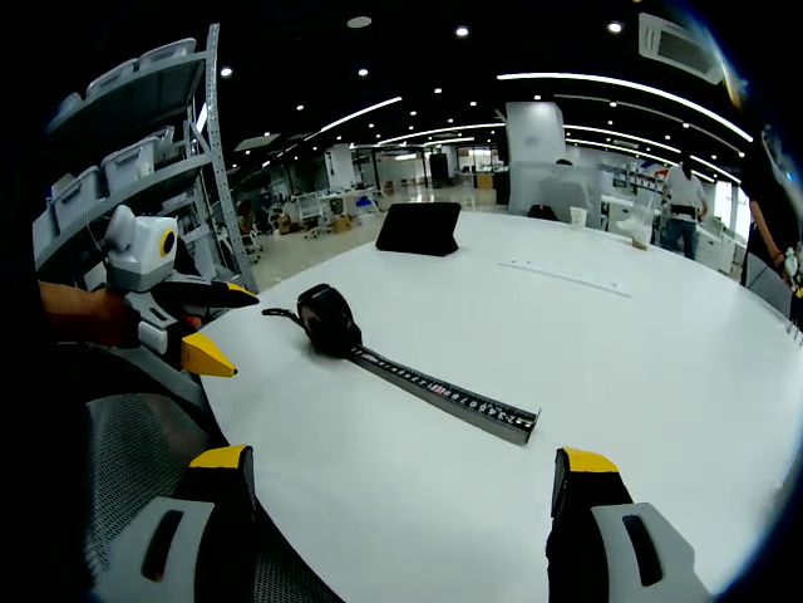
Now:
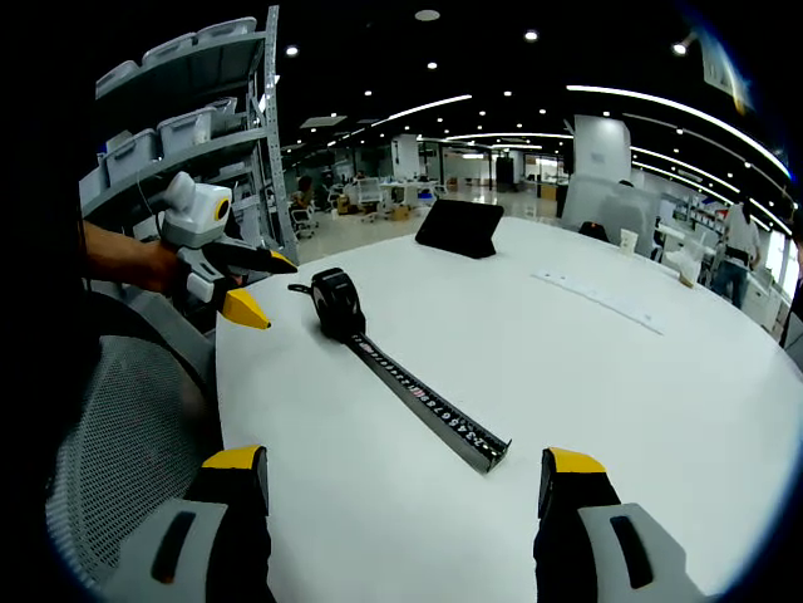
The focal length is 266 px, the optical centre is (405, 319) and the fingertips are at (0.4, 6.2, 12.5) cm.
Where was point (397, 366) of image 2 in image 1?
[407, 369]
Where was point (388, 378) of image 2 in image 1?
[403, 383]
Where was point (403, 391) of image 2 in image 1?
[423, 391]
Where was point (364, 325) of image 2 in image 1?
[360, 337]
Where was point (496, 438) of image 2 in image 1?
[525, 411]
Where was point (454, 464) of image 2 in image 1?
[489, 443]
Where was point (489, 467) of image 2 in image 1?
[527, 438]
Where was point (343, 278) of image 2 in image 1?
[332, 293]
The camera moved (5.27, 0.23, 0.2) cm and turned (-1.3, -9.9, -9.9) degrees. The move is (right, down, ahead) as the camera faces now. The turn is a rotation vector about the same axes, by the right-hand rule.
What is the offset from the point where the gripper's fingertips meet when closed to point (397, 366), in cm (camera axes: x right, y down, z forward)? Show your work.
Match in image 1: (407, 369)
Lens distortion: small
Corrected for the turn = (407, 369) rotated by (1.3, 9.9, 9.9) degrees = (445, 367)
Parallax in x = 445 − 397 = 48 px
Pixels from centre = 445 − 405 = 40 px
Depth = (focal length × move right − pixels from centre × move ahead) ÷ parallax = (266 × 5.27 − 40 × 0.2) ÷ 48 = (1401.82 − 8) ÷ 48 = 1393.82 ÷ 48 = 29.0 cm
Right of the camera = (x − centre x) × depth ÷ focal length = (397 − 405) × 29.0 ÷ 266 = -0.9 cm
Down from the camera = (y − centre y) × depth ÷ focal length = (366 − 319) × 29.0 ÷ 266 = 5.1 cm
Offset = (right, down, depth) − fingertips = (-0.9, 5.1, 29.0) − (0.4, 6.2, 12.5) = (-1.3, -1.1, 16.5) cm
Between the fingers? no
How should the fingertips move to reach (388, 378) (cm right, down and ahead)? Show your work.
Match in image 1: (403, 383)
Lens distortion: small
Corrected for the turn = (403, 383) rotated by (1.3, 9.9, 9.9) degrees = (438, 380)
Parallax in x = 438 − 388 = 50 px
Pixels from centre = 438 − 405 = 33 px
Depth = (focal length × move right − pixels from centre × move ahead) ÷ parallax = (266 × 5.27 − 33 × 0.2) ÷ 50 = (1401.82 − 6.6) ÷ 50 = 1395.22 ÷ 50 = 27.9 cm
Right of the camera = (x − centre x) × depth ÷ focal length = (388 − 405) × 27.9 ÷ 266 = -1.8 cm
Down from the camera = (y − centre y) × depth ÷ focal length = (378 − 319) × 27.9 ÷ 266 = 6.2 cm
Offset = (right, down, depth) − fingertips = (-1.8, 6.2, 27.9) − (0.4, 6.2, 12.5) = (-2.2, 0.0, 15.4) cm
Between the fingers? no
